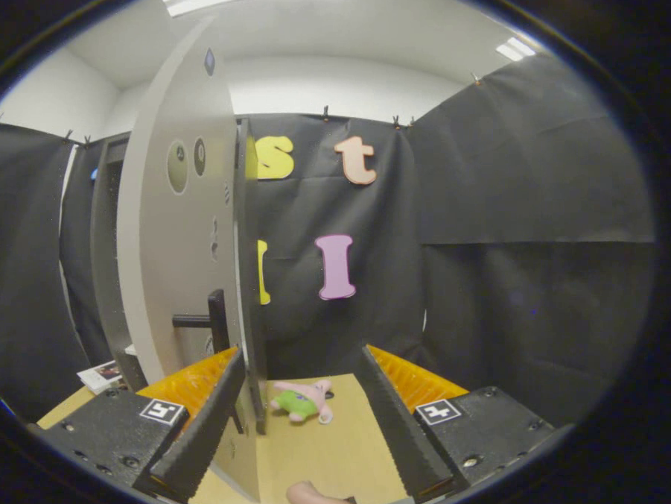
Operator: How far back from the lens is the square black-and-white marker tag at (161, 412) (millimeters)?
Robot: 53 millimeters
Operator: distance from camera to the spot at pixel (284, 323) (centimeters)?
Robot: 99 centimeters
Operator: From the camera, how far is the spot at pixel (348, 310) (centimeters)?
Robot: 103 centimeters
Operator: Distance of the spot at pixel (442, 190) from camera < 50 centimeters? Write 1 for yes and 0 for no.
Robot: 0
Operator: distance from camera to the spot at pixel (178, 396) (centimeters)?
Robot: 7 centimeters
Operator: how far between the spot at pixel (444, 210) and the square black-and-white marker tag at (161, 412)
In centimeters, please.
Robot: 98 centimeters
